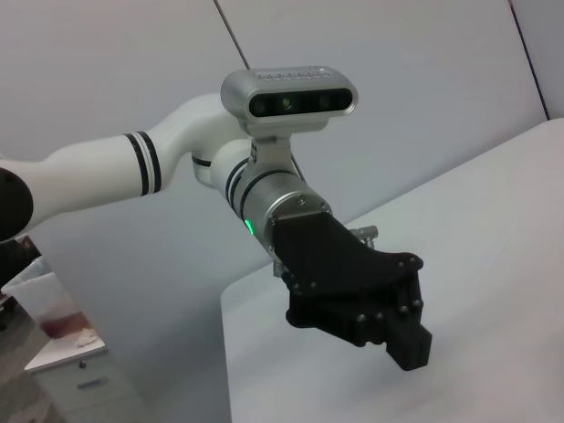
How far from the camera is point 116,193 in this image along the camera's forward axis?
1.575 feet

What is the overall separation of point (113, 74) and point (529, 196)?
21.89 inches

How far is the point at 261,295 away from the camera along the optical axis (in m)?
0.772

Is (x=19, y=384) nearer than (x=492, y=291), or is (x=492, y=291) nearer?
(x=492, y=291)

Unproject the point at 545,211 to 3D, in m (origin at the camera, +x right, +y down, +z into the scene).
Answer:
(0.300, 0.000, 0.631)

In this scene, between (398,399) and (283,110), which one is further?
(398,399)

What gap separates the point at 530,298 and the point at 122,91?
0.560 meters

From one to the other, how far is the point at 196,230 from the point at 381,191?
29.4cm

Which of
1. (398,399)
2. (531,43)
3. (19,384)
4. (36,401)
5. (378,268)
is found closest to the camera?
(378,268)

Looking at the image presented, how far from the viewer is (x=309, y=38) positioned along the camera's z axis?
0.781 meters

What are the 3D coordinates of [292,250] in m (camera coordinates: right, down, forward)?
(0.008, 0.028, 0.394)

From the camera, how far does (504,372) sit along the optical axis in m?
0.443

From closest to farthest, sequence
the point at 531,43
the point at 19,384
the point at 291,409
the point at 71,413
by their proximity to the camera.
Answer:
the point at 291,409 → the point at 531,43 → the point at 71,413 → the point at 19,384

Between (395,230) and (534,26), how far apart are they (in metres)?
0.362

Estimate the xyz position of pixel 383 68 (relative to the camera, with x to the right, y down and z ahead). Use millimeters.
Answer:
(149, -211, 813)

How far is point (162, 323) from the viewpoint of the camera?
0.863 meters

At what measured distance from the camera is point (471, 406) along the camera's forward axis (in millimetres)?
427

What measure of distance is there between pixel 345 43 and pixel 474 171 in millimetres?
268

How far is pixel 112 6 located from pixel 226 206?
0.308 m

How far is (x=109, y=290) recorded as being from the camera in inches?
32.74

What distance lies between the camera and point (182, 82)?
763 mm

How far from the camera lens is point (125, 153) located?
1.563ft
